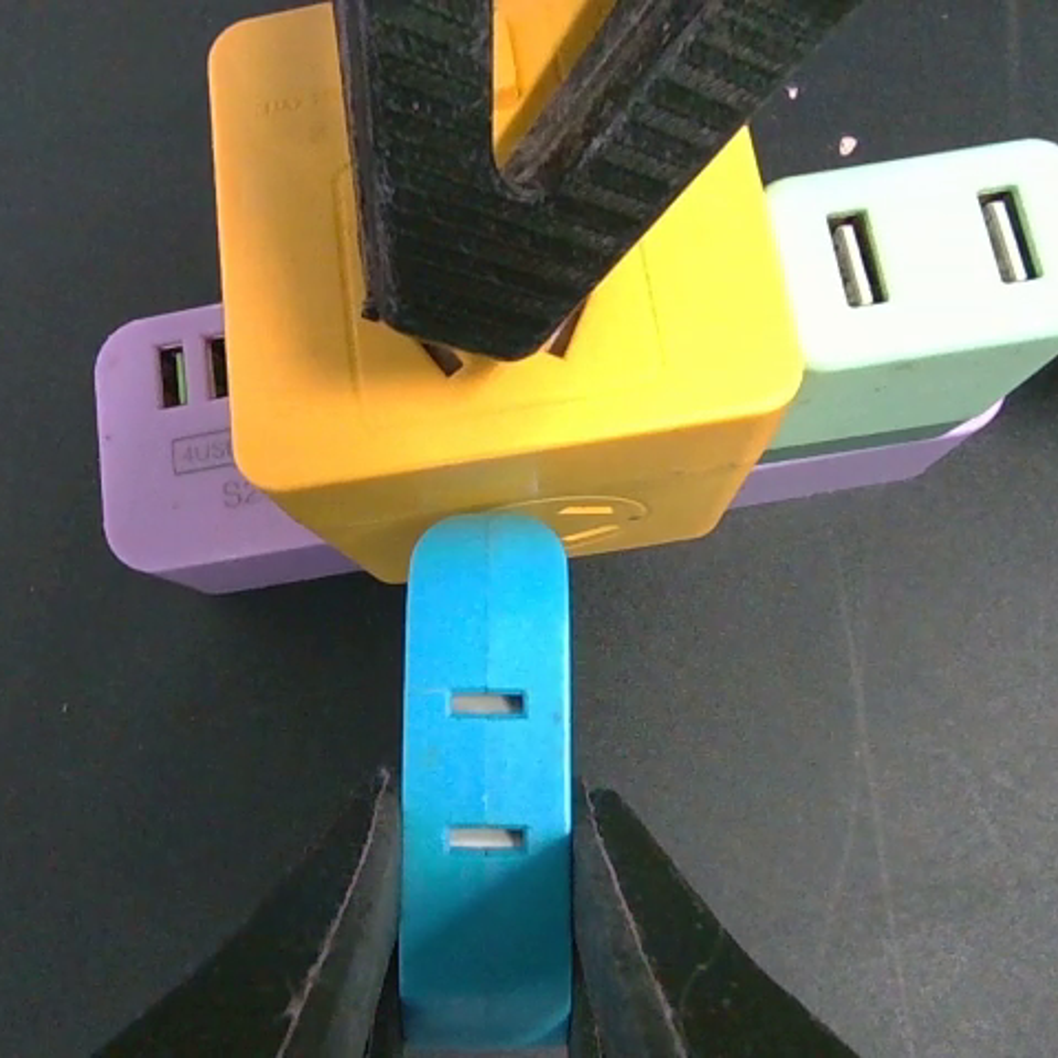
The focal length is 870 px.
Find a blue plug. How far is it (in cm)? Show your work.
Pixel: (486, 750)
Edges: (401, 782), (571, 784)
Span in pixels = sqrt((571 - 401)**2 + (784 - 782)**2) = 170 px
Actual span ~ 1.6 cm
Distance from the camera = focal length * actual span / span in pixels = 870 * 1.6 / 170 = 8.2 cm
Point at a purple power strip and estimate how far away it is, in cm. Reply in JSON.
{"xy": [173, 474], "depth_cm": 15.2}
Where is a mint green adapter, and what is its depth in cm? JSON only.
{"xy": [922, 276], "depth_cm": 10.1}
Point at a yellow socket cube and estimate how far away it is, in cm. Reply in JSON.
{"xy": [657, 397], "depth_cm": 8.5}
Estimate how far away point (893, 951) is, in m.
0.154
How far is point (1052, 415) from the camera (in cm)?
16.9
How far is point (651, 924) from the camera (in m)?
0.063
